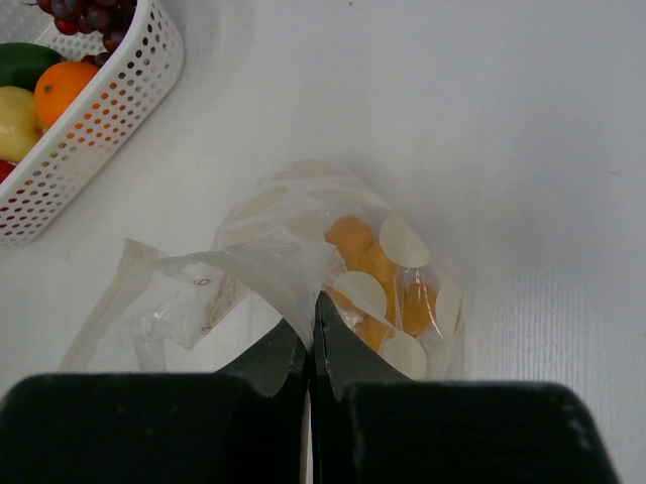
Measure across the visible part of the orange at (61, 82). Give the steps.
Actual span ~ 5.8 cm
Endpoints: (37, 111), (79, 62)
Span in the image = sqrt((79 - 37)**2 + (111 - 62)**2) = 65 px
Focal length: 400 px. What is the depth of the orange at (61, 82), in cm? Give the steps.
Distance from the camera = focal length * actual span / span in the image = 400 * 5.8 / 65 = 35.7 cm
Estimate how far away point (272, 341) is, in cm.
9.7
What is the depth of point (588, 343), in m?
0.267
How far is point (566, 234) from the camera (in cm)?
28.0
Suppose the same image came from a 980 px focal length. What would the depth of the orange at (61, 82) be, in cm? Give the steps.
Distance from the camera = focal length * actual span / span in the image = 980 * 5.8 / 65 = 87.4 cm
